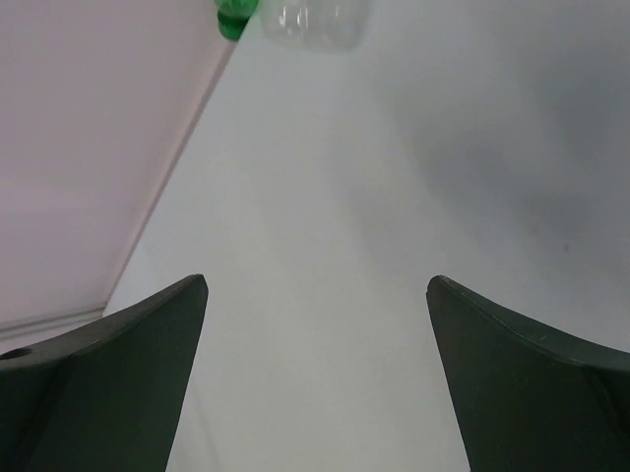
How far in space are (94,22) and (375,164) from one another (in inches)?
11.26

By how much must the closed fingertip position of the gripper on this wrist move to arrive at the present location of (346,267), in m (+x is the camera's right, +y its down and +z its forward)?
(0.021, 0.005, 0.142)

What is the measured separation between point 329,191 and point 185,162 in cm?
26.3

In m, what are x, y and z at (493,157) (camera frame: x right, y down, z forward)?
(0.092, -0.043, 0.203)

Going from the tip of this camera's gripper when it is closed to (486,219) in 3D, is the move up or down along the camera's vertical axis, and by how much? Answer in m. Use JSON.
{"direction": "up", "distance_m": 0.027}

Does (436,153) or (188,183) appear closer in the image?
(436,153)

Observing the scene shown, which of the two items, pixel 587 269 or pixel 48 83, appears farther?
pixel 48 83

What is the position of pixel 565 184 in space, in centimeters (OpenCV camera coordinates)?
(11.6, -2.5, 17.9)

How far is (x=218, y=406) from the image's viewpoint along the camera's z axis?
482 mm

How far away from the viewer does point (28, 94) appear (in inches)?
14.72

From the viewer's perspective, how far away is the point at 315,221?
1.022 ft

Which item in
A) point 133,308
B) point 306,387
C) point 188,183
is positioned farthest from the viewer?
point 188,183

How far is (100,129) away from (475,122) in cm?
42.1

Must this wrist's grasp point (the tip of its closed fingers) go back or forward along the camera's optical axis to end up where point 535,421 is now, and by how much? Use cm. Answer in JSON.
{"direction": "back", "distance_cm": 7.4}

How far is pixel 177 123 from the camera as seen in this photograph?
0.485 metres

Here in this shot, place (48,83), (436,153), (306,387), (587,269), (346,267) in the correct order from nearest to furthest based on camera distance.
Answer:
(587,269), (436,153), (346,267), (306,387), (48,83)

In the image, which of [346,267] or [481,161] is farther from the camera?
[346,267]

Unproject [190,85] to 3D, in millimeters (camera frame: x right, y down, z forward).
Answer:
(-148, -176, 438)

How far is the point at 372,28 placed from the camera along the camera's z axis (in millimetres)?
252

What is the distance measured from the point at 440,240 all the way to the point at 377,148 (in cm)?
7.5

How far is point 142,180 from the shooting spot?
0.559 meters

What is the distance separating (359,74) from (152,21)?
0.740ft

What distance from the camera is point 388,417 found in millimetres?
274

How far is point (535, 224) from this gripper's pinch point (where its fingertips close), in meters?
0.119

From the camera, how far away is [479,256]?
213mm

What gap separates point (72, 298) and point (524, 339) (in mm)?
957

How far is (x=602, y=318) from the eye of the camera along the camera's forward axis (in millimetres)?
173
